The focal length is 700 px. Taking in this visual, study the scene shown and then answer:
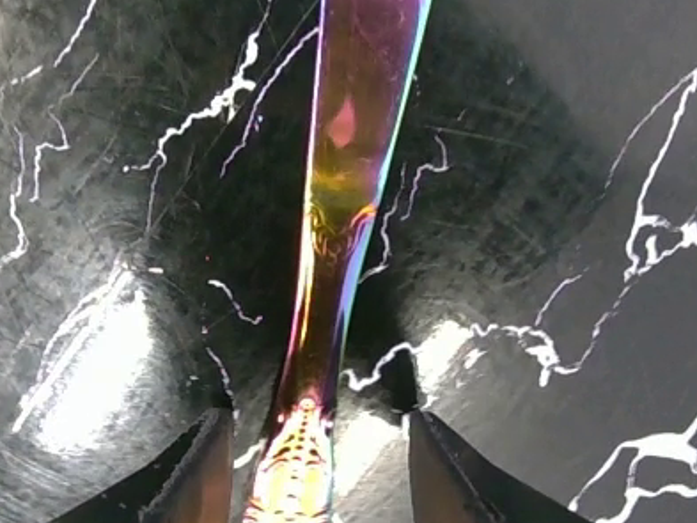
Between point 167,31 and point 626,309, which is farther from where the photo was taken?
point 626,309

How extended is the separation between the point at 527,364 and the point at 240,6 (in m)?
0.093

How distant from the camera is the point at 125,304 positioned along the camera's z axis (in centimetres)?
13.9

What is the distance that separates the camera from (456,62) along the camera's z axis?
13.2cm

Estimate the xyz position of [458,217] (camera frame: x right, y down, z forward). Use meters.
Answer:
(0.022, -0.009, 0.141)

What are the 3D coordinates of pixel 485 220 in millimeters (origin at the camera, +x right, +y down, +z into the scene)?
(27, -8, 142)

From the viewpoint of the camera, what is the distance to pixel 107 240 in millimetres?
134

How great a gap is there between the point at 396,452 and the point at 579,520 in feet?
0.243

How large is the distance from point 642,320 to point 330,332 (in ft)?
0.226

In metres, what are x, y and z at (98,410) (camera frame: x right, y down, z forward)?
(-0.054, 0.032, 0.145)

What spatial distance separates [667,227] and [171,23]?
0.346 feet

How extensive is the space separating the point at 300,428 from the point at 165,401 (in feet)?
0.097

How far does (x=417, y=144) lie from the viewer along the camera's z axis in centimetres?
13.6

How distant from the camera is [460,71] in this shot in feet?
0.435

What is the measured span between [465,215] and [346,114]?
0.103ft

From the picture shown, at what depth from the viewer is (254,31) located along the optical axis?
0.126m

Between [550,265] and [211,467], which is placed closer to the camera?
[211,467]

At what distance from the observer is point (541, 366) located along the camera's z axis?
154mm

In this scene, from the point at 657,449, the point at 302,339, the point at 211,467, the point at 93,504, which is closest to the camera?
the point at 93,504

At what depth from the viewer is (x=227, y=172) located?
0.437 ft

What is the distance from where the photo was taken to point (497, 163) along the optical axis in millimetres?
139

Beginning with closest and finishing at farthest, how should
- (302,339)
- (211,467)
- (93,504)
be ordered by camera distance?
(93,504) → (211,467) → (302,339)

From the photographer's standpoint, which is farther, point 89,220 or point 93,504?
point 89,220
